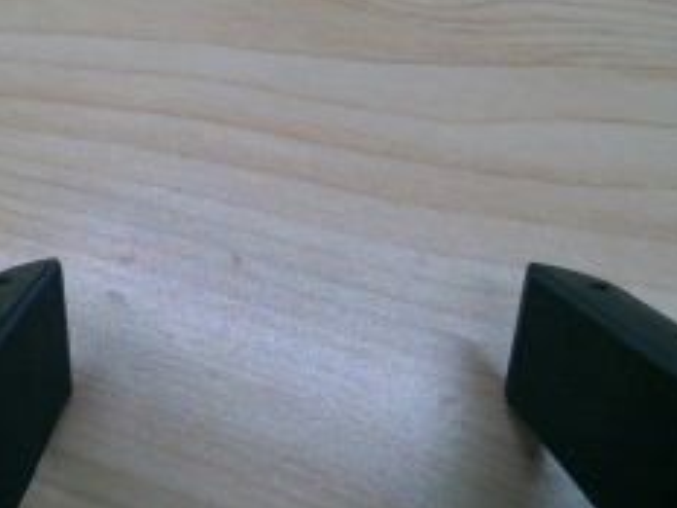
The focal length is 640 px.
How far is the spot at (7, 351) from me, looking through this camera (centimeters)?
6.3 centimeters
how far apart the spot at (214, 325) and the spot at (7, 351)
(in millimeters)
43 millimeters
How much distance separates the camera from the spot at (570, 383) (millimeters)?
84 millimeters
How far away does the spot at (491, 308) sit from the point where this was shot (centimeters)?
11.3 centimeters
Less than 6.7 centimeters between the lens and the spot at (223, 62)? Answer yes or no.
no
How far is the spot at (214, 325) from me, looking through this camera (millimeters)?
104 millimeters
